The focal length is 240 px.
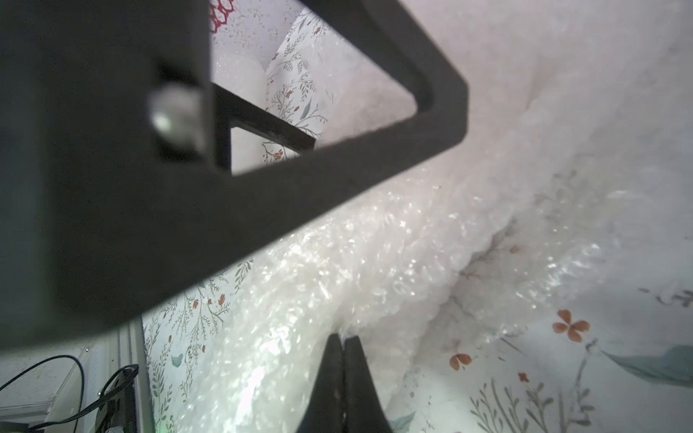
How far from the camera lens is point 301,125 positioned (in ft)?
1.036

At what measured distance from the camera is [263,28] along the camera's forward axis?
1.618 feet

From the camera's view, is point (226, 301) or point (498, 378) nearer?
point (498, 378)

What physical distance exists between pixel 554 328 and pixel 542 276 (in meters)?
0.023

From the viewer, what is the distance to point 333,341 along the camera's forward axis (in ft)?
0.287

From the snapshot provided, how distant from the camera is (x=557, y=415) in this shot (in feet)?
0.352

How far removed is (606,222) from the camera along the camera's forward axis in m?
0.120

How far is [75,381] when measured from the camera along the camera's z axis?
1.462 feet

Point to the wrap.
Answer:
(374, 262)

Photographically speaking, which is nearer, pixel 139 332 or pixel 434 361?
pixel 434 361

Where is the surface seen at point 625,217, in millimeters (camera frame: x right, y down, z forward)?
(137, 3, 117)

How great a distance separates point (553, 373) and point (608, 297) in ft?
0.135

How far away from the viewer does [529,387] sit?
0.115 metres

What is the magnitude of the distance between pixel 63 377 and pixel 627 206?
0.853m

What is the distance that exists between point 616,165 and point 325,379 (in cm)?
17.1

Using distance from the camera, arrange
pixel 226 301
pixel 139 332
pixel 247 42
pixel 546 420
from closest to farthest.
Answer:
1. pixel 546 420
2. pixel 226 301
3. pixel 139 332
4. pixel 247 42

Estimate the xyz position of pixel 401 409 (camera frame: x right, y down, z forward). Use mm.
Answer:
(34, 107, 141)

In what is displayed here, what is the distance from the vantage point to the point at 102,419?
10.91 inches
